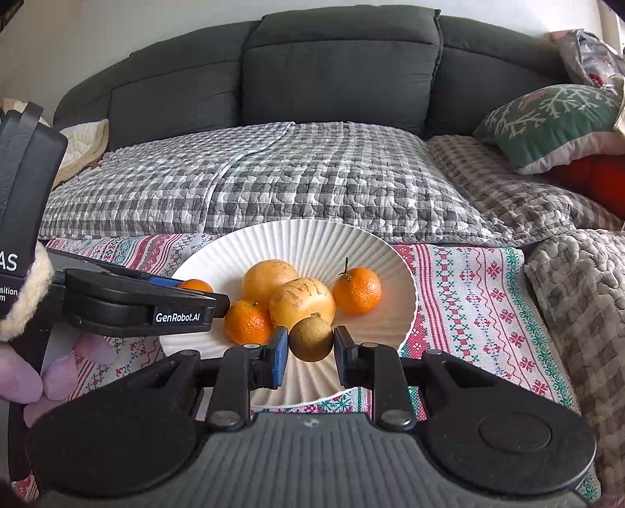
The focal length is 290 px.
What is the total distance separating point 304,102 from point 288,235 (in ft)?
1.959

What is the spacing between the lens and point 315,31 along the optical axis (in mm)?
654

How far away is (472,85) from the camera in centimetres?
60.2

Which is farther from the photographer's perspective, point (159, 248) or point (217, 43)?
point (217, 43)

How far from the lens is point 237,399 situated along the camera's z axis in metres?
0.064

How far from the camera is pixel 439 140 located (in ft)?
2.152

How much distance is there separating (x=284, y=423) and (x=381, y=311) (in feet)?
0.571

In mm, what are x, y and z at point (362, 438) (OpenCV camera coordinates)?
(10, 34, 50)

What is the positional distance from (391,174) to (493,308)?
0.744ft

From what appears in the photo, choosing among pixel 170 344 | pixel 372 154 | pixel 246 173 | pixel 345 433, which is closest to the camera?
pixel 345 433

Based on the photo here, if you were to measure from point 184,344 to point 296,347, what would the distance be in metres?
0.109

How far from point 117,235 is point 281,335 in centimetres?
41.5

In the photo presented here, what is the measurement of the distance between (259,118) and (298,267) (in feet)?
2.260

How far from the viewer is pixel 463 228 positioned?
11.68 inches

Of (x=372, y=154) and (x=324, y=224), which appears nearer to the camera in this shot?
(x=324, y=224)

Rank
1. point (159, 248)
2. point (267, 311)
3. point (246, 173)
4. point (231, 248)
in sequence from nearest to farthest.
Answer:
1. point (267, 311)
2. point (231, 248)
3. point (159, 248)
4. point (246, 173)

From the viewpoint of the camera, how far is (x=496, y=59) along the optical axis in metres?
0.554

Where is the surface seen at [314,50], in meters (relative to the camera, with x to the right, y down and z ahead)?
(0.013, -0.616, 0.666)

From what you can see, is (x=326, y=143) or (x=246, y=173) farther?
(x=326, y=143)

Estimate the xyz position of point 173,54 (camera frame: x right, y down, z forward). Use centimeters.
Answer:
(-50.4, -78.2, 77.4)

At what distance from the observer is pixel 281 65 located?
0.708 m

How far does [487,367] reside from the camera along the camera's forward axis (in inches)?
7.55

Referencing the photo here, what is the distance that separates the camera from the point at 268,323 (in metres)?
0.214
